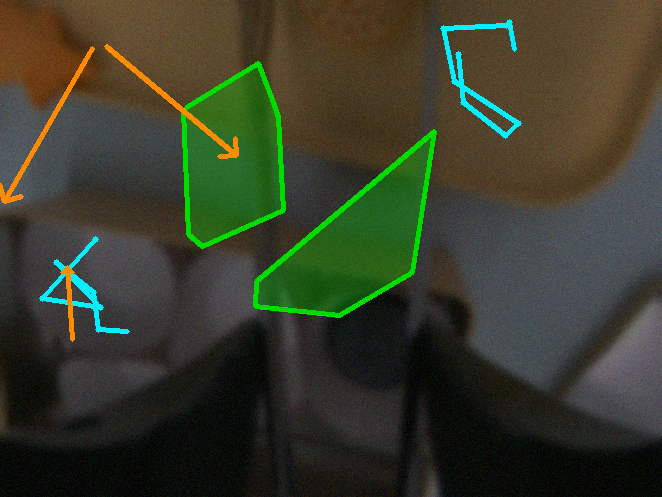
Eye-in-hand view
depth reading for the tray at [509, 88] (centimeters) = 20.0
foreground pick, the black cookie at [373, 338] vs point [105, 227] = point [105, 227]
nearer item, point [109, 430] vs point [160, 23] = point [109, 430]
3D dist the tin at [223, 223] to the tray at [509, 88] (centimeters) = 12.8
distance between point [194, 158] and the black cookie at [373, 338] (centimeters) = 11.3
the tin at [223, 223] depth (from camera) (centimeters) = 21.5
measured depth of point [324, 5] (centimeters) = 19.1
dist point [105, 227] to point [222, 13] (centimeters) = 9.7
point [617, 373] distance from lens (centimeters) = 22.8
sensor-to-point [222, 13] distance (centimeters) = 20.7
